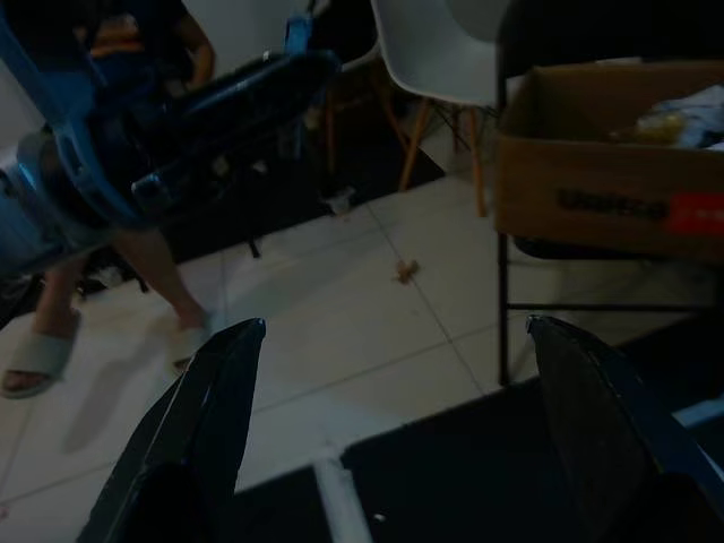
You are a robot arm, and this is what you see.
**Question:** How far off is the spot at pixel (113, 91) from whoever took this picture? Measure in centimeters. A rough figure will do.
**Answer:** 19 cm

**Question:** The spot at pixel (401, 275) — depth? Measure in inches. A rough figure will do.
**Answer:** 50 in

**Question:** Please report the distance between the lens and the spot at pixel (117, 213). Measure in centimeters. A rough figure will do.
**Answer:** 20 cm

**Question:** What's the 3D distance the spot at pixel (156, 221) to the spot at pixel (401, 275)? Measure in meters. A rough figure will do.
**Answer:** 1.10 m

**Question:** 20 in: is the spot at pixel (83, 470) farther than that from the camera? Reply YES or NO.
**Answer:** YES

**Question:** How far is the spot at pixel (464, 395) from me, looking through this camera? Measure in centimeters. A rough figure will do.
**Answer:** 95 cm

